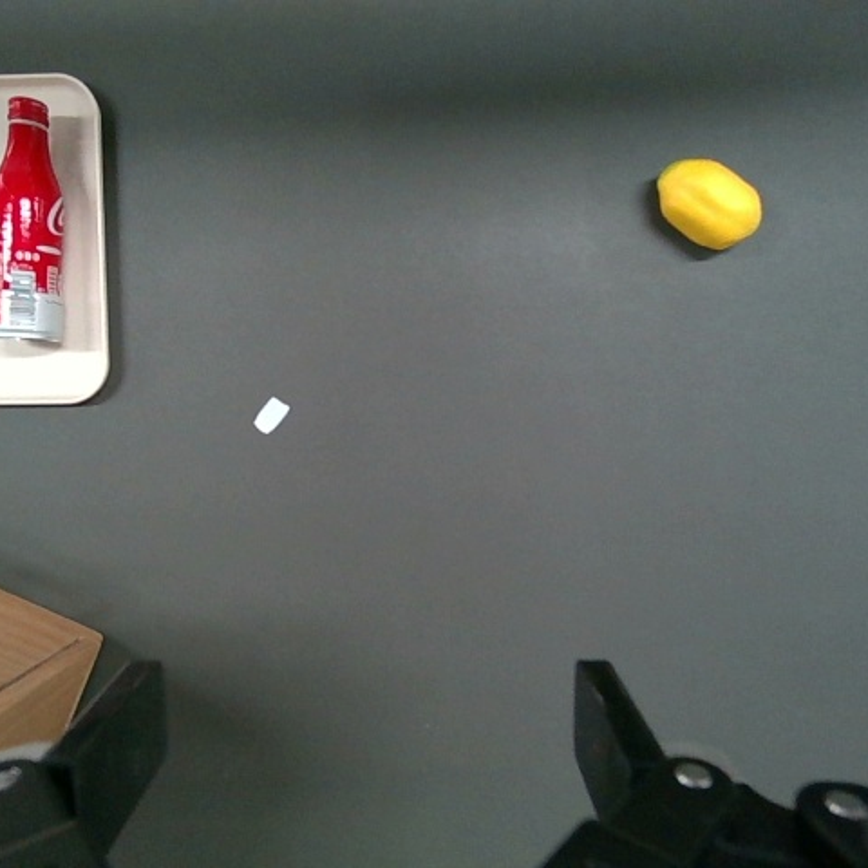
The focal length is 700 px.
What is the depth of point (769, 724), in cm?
57.9
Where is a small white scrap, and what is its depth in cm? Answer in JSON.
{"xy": [275, 407], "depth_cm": 57.9}
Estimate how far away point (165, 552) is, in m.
0.589
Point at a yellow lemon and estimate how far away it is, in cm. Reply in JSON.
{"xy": [709, 203], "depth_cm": 51.4}
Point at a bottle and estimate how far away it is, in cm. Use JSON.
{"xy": [26, 299], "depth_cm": 55.0}
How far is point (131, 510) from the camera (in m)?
0.588
